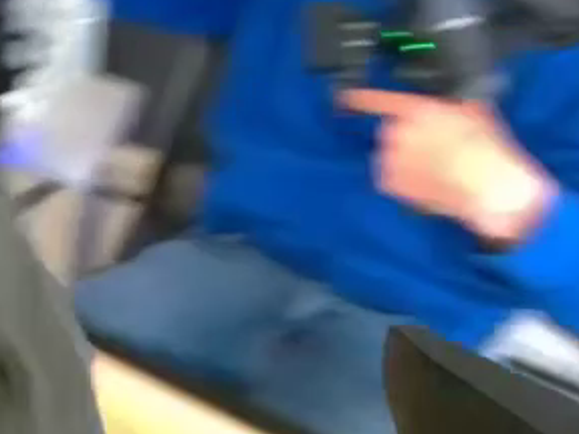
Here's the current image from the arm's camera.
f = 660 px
- proximity winner the point at (343, 358) vs the point at (164, 212): point at (343, 358)
- camera proximity the point at (434, 91) vs the point at (120, 89): point at (434, 91)
- the point at (329, 164) depth (cm): 75.7
- viewer distance to the point at (293, 15) (cm): 74.7
